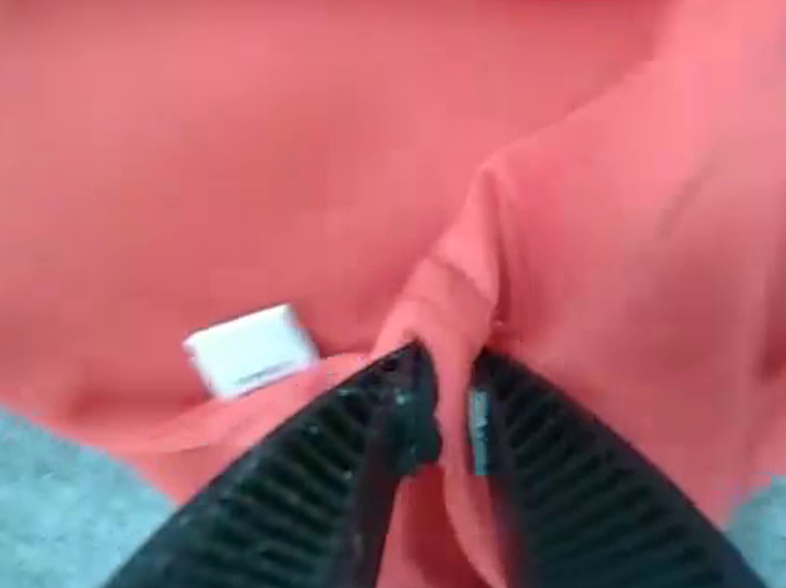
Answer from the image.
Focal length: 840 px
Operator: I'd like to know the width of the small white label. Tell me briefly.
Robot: I'd estimate 1.4 cm.
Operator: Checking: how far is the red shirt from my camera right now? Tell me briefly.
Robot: It's roughly 14.8 cm from the lens.
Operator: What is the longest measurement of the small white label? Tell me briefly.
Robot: That's around 2.2 cm.
